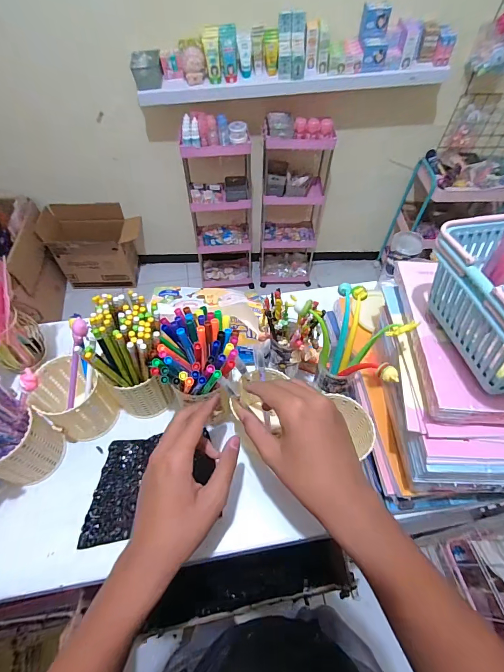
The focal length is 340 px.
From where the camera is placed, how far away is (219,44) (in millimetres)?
1216

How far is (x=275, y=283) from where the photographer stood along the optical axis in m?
2.096

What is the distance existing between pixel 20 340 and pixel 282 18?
141.2 cm

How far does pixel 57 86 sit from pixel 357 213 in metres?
1.654

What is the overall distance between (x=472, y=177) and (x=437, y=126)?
27.1 cm

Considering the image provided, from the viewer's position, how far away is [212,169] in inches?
63.86

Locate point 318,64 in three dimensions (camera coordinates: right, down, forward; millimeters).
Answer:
(245, -1005, 1275)

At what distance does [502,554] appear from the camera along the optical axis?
1.015 meters

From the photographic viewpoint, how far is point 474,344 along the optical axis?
32.1 centimetres

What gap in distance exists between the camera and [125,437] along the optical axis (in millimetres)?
493

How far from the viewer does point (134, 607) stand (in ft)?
0.951

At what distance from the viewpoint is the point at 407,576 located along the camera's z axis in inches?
11.31

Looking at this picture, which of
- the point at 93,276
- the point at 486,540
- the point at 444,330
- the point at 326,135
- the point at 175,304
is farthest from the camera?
the point at 93,276

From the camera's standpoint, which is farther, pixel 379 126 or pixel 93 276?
pixel 93 276

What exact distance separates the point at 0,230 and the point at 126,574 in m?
2.039

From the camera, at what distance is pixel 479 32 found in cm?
125.8

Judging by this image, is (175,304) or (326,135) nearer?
(175,304)

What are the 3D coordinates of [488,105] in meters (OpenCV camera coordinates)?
(1.025, -1.001, 1.494)

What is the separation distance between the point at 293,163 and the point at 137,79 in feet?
2.406

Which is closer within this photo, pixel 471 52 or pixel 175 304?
pixel 175 304

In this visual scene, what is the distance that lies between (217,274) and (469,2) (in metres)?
1.515

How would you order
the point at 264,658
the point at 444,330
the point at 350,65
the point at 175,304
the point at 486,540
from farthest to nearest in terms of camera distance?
the point at 350,65 > the point at 486,540 > the point at 175,304 > the point at 264,658 > the point at 444,330

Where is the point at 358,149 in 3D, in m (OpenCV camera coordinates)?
(0.531, -0.925, 1.710)
